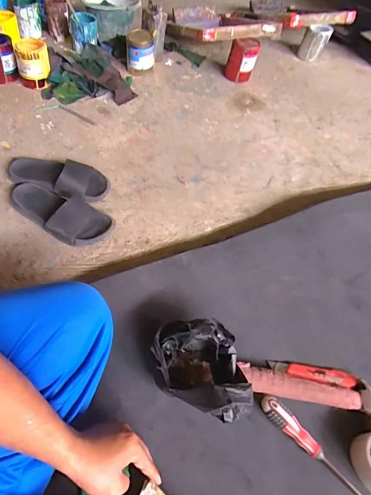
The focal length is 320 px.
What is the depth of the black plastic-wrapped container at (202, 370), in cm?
56.4
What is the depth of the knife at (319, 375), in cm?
61.1
